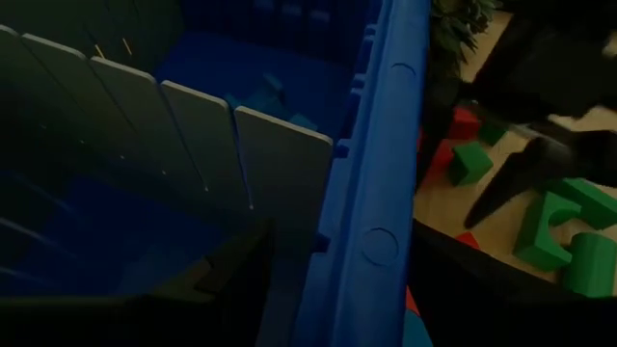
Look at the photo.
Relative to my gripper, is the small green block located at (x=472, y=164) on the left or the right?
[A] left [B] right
B

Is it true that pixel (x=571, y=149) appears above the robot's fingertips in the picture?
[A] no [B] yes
B

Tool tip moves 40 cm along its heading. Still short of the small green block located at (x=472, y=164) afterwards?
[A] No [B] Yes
A

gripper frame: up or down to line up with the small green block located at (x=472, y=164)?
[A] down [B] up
A

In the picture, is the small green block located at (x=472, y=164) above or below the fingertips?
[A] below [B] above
B

